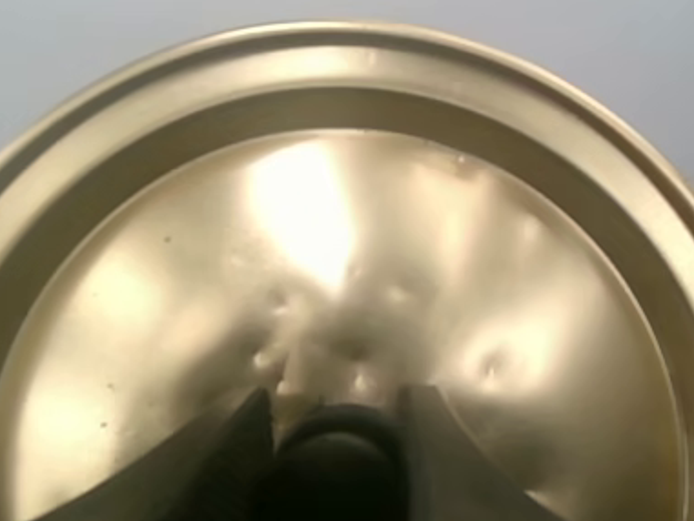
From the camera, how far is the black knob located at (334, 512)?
112 mm
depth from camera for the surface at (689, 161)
461 mm
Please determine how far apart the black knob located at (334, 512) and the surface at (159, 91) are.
95 mm
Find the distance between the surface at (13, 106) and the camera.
389 mm
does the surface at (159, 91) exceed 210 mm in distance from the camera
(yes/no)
no
